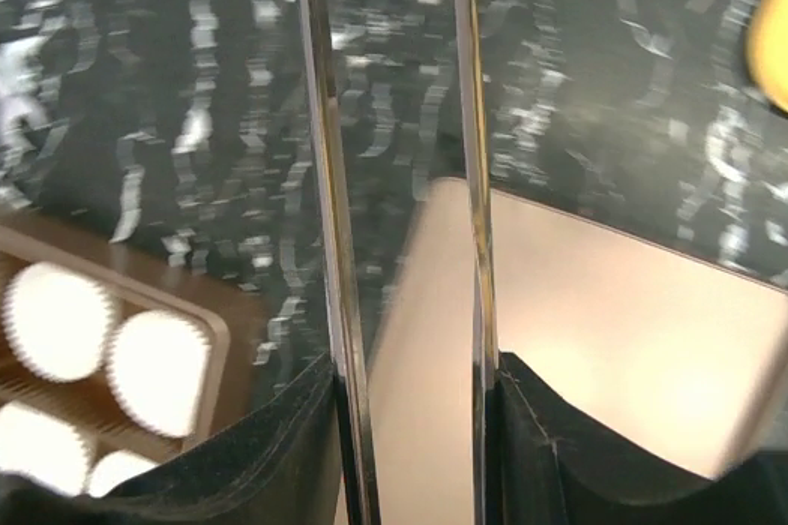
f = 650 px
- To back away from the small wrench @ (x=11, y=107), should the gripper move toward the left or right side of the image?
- Right.
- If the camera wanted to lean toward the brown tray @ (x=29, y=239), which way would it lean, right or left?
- Left.
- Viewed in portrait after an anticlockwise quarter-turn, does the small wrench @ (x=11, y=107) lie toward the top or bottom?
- Bottom.
